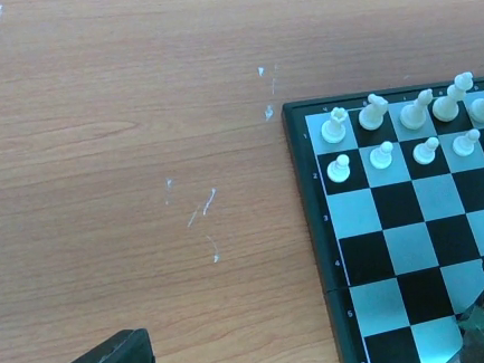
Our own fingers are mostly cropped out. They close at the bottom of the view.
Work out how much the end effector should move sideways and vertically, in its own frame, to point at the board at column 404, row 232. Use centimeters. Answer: right 6.6cm, down 7.5cm
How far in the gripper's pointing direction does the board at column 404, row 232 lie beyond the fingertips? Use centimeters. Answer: approx. 19.0cm
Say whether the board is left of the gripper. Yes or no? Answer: no
